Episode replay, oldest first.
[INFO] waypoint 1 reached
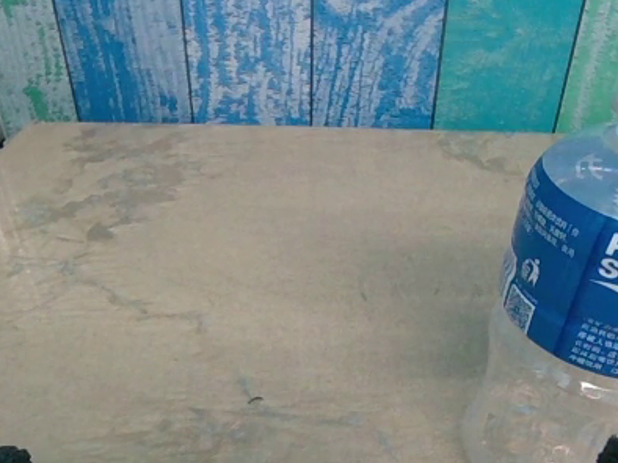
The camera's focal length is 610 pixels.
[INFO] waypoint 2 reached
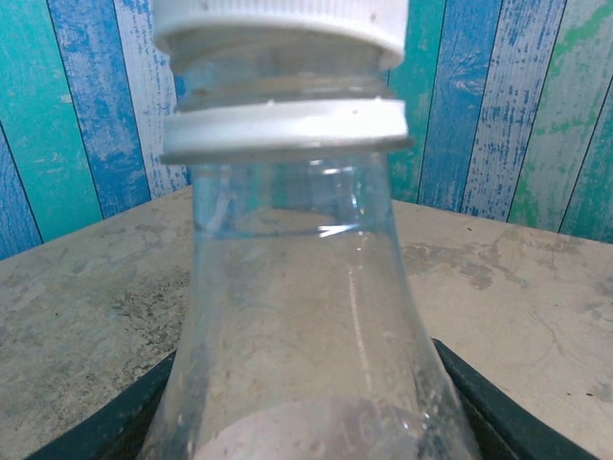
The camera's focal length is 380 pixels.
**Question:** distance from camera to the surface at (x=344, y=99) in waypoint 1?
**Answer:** roughly 482 mm

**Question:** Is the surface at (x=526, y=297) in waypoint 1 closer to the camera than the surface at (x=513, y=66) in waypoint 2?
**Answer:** yes

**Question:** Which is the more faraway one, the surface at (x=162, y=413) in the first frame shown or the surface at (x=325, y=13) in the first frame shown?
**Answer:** the surface at (x=325, y=13) in the first frame shown

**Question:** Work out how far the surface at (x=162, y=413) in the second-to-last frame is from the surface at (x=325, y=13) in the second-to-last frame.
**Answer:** roughly 316 mm

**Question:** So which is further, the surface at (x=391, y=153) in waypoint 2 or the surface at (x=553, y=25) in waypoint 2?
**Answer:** the surface at (x=391, y=153) in waypoint 2

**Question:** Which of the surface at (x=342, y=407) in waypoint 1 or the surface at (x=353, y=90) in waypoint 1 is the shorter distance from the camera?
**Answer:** the surface at (x=342, y=407) in waypoint 1

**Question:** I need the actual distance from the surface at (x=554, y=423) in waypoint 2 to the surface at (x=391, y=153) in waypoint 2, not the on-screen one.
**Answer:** roughly 529 mm

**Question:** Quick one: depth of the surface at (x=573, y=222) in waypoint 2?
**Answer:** roughly 614 mm

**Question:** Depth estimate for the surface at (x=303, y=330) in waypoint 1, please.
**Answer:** roughly 287 mm

